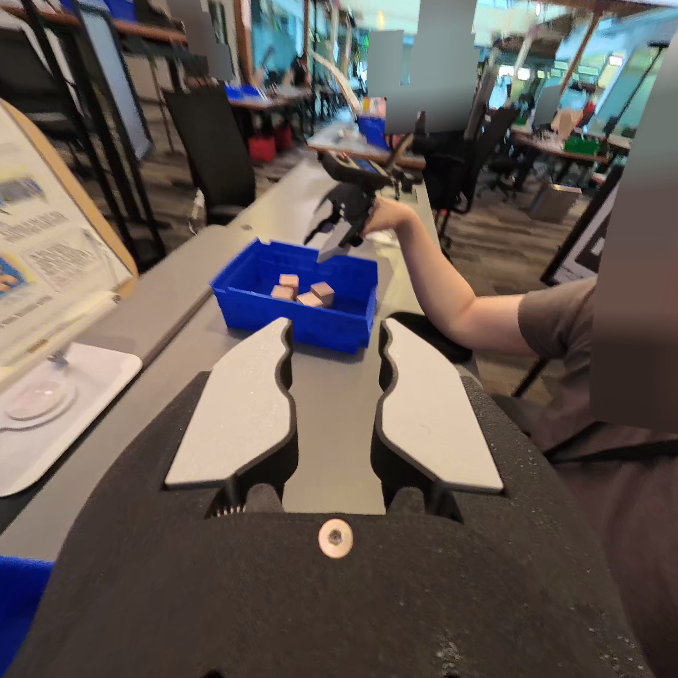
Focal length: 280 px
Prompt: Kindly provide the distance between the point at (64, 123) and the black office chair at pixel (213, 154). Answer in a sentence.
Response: distance from the point at (64, 123) to the black office chair at pixel (213, 154) is roughly 230.5 centimeters

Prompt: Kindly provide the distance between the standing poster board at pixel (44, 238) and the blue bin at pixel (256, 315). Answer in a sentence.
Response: distance from the standing poster board at pixel (44, 238) to the blue bin at pixel (256, 315) is roughly 28.0 centimeters

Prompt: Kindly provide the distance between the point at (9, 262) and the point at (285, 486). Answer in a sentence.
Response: distance from the point at (9, 262) to the point at (285, 486) is roughly 38.2 centimeters

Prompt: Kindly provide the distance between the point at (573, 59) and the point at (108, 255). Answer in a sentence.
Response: distance from the point at (573, 59) to the point at (108, 255) is roughly 751.1 centimeters

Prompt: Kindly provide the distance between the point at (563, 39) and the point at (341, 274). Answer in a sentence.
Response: distance from the point at (563, 39) to the point at (341, 274) is roughly 735.7 centimeters

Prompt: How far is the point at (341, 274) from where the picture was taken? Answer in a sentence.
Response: The point at (341, 274) lies at roughly 65.8 centimeters from the camera.

